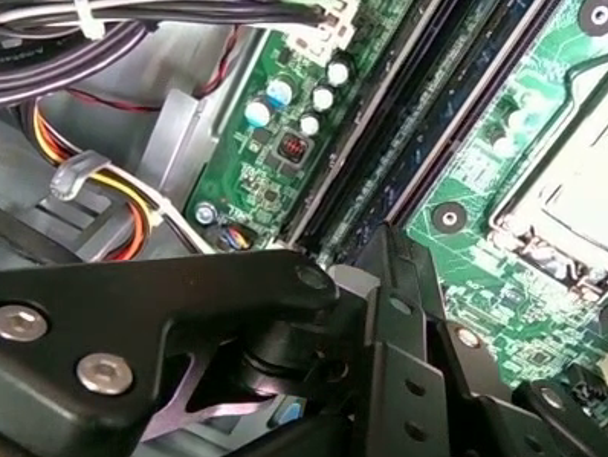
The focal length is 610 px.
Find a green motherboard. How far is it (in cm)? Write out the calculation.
Pixel: (271, 152)
Opposite edges: (260, 53), (359, 100)
Size in the image = √((359 − 260)² + (100 − 53)²) = 110 px
Physical size ≈ 3.5 cm
Distance = focal length × physical size / size in the image = 610 × 3.5 / 110 = 19.4 cm
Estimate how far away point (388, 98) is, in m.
0.181
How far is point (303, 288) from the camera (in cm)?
11.2
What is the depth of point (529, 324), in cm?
23.1
